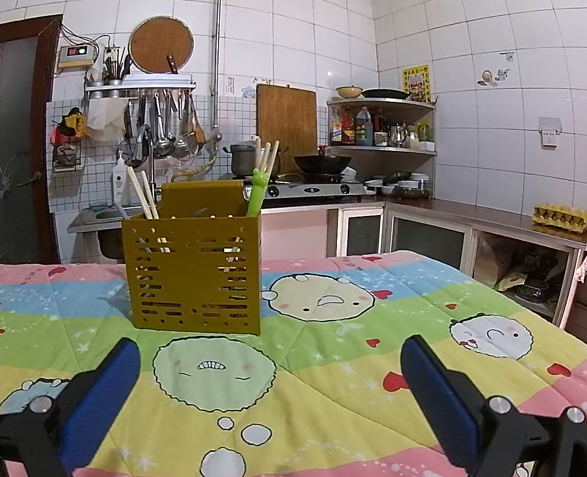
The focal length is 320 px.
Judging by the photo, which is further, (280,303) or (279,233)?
(279,233)

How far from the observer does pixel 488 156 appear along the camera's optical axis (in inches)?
64.47

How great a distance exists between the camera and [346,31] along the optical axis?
2047 mm

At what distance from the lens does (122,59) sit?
52.11 inches

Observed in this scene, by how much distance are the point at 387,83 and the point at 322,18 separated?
0.706 meters

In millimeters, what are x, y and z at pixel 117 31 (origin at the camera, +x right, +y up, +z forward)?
(-936, 1149, 1273)

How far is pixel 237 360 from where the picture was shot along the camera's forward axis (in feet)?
0.924

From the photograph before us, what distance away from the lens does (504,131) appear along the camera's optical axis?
1511 mm

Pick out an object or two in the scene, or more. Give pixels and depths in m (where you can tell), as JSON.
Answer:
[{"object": "quilt", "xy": [319, 422], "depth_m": 0.206}, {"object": "egg tray", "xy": [561, 216]}]

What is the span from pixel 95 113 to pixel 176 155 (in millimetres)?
497

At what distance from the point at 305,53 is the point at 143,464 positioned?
2.262 metres

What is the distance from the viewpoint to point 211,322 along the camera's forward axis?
0.336 m

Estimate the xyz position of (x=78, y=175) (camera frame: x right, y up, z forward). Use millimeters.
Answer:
(-1109, 337, 1358)

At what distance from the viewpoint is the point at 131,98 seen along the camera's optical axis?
1357 mm

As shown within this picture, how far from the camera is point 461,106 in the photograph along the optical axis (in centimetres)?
172.7

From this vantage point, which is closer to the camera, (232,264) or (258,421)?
(258,421)

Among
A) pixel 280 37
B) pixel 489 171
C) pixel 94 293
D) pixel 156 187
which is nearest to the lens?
pixel 94 293

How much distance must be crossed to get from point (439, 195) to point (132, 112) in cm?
194.5
